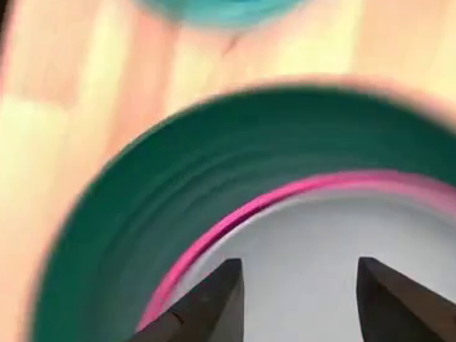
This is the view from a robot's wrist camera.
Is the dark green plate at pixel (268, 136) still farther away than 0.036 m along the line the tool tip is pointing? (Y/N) Y.
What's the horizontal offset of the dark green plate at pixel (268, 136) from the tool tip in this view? From here, 0.007 m left.
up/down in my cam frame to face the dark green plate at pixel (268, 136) In the picture, up.
